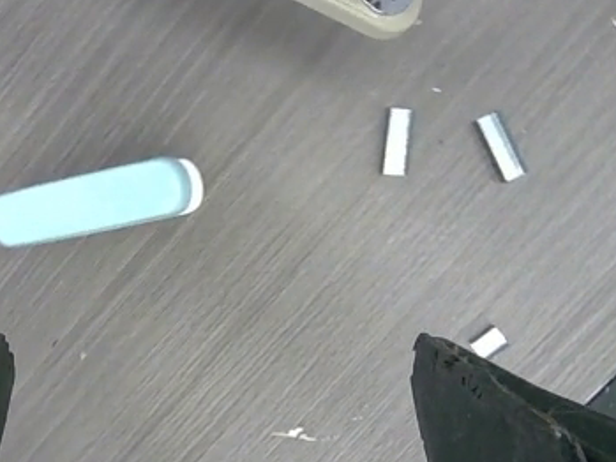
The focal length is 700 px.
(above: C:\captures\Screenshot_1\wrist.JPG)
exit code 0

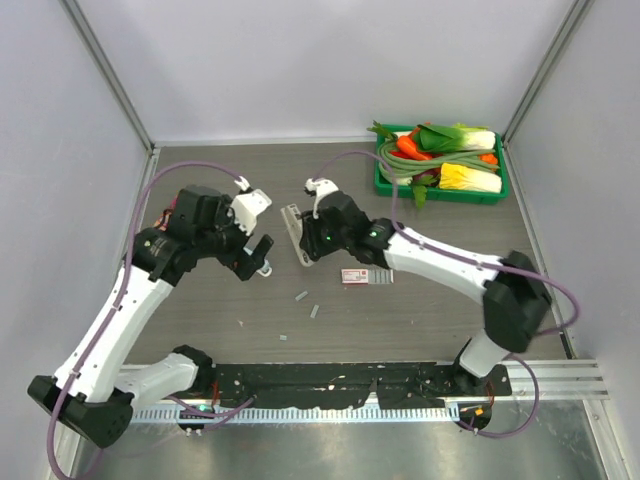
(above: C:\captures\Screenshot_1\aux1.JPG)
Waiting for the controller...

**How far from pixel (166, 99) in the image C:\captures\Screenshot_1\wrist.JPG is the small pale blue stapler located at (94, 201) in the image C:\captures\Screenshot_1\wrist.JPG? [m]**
Close to 0.077 metres.

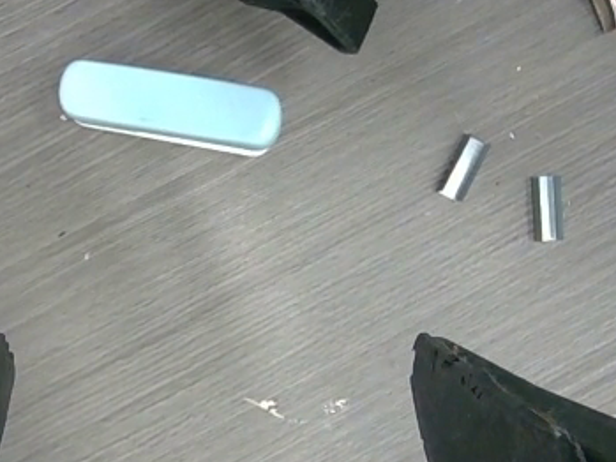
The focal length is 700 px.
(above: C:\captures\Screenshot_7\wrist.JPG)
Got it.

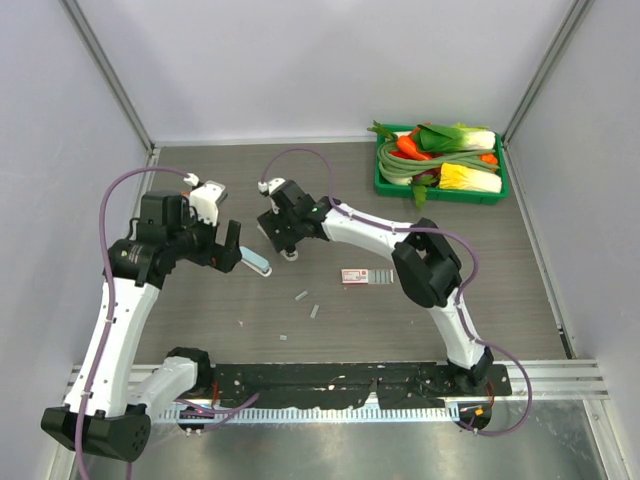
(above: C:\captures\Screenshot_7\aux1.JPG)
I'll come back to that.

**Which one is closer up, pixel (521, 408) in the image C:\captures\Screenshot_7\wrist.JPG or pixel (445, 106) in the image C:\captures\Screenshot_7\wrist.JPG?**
The closer one is pixel (521, 408) in the image C:\captures\Screenshot_7\wrist.JPG.

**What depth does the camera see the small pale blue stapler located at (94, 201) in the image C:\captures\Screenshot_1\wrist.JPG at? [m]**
About 0.324 metres from the camera.

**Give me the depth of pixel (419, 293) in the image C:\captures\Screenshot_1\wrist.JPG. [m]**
I'd say 0.379 metres.

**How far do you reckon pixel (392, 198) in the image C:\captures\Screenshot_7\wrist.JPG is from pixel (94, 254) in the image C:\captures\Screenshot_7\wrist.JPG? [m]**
~0.162 metres

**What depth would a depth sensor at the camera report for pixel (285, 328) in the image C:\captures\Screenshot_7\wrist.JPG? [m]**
That's 0.375 metres.

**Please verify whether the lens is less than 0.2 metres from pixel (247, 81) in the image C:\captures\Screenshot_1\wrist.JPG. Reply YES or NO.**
NO

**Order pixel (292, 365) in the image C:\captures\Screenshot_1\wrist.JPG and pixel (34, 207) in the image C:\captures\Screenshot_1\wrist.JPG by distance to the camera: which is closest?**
Going with pixel (34, 207) in the image C:\captures\Screenshot_1\wrist.JPG.

